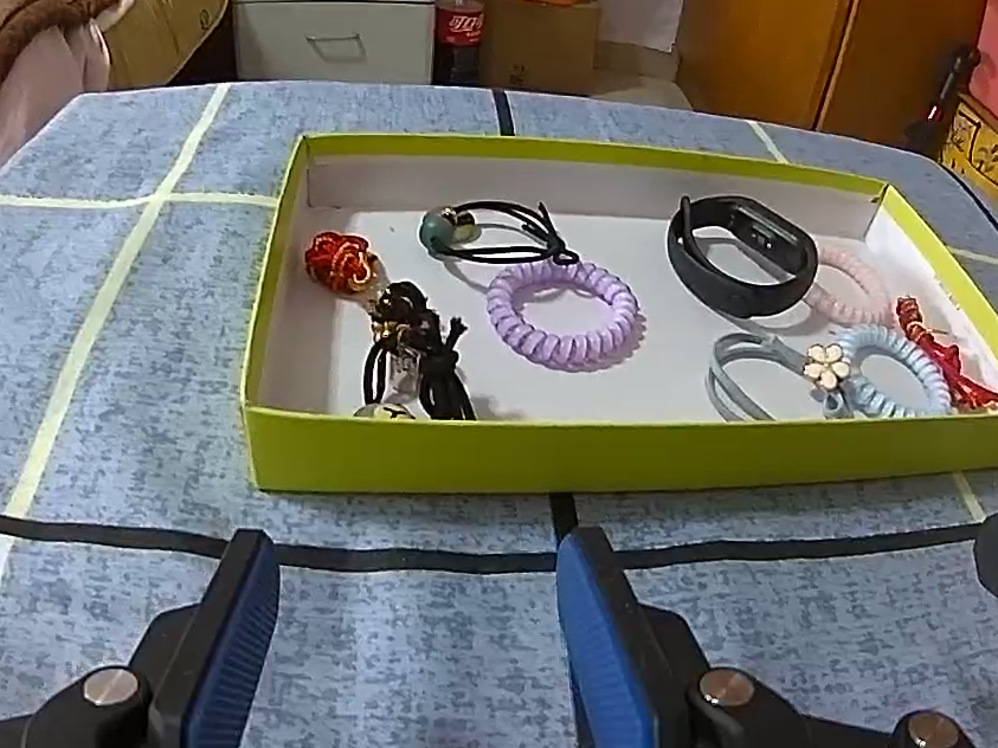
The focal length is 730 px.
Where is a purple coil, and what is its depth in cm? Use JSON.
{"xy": [546, 348], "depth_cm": 23.3}
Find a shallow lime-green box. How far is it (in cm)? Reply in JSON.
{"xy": [612, 198], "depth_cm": 29.9}
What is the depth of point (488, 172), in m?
0.29
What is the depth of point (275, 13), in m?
1.24
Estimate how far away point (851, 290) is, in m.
0.28
